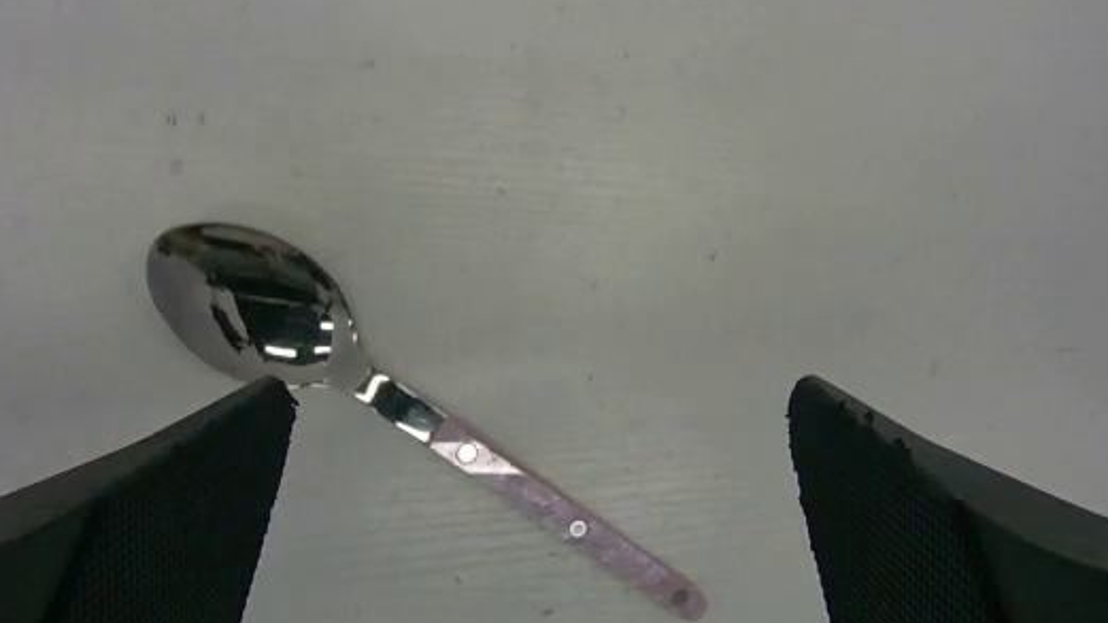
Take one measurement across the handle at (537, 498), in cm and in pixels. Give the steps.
Actual size ≈ 14.4 cm
Opposite edges: (366, 381), (702, 612)
Size in the image = √((702 - 366)² + (612 - 381)²) = 408 px
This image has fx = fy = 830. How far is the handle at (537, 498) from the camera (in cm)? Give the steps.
Distance = focal length · actual size / size in the image = 830 · 14.4 / 408 = 29.3 cm
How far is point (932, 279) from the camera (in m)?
0.313
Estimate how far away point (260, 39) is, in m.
0.249
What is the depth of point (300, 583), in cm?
25.9
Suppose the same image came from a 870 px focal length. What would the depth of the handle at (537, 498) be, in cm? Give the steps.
Distance = focal length · actual size / size in the image = 870 · 14.4 / 408 = 30.7 cm
